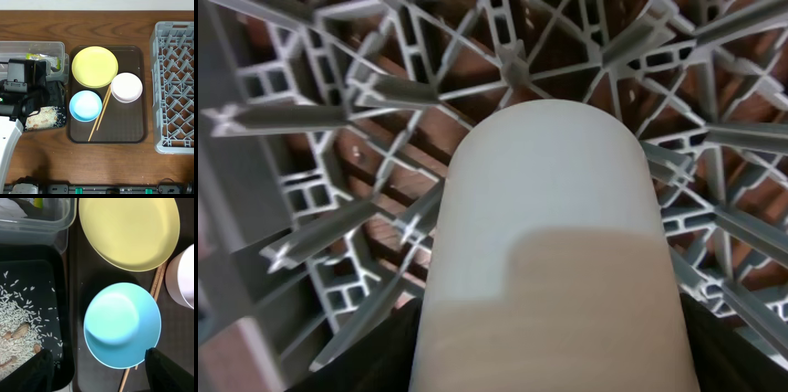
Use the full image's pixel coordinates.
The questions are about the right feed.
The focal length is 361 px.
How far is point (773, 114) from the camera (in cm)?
22.7
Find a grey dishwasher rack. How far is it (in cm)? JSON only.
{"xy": [326, 165], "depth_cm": 20.8}
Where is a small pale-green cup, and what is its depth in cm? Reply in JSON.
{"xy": [552, 254], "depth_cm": 7.4}
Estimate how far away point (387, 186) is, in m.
0.226
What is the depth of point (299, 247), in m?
0.145
